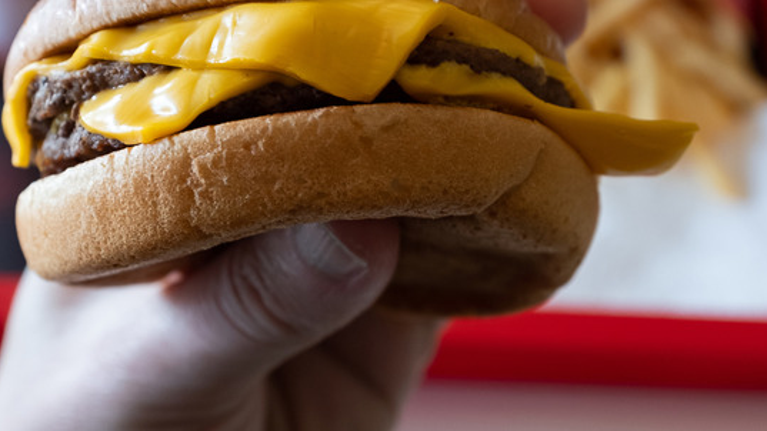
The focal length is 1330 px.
Query: Please tell me the depth of the beef patty at (254, 103) as seen from the camera.
Result: Approximately 218 mm.
Query: So is the sesame-free bun at (314, 159) further from the camera than 80 mm, would you say?
Result: Yes
Query: How far from the camera would you say the spot at (252, 97) is?
Result: Its depth is about 219 mm.
